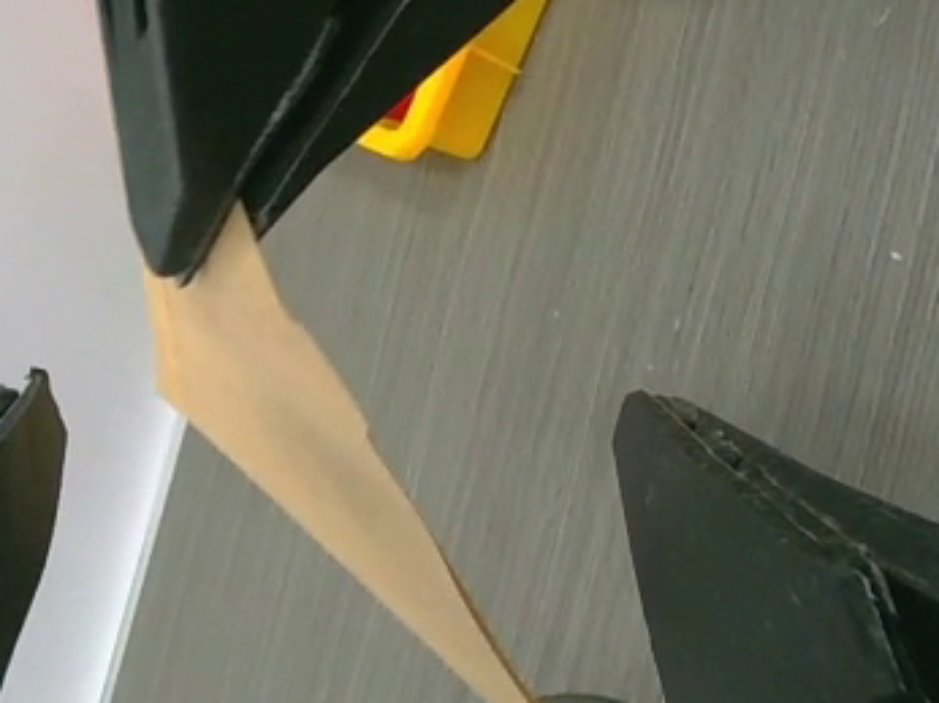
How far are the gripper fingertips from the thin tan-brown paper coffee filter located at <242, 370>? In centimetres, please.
The gap is 2.5 cm.
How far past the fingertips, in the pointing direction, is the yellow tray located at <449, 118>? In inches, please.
Close to 12.4 in.
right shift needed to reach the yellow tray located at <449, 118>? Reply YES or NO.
YES.
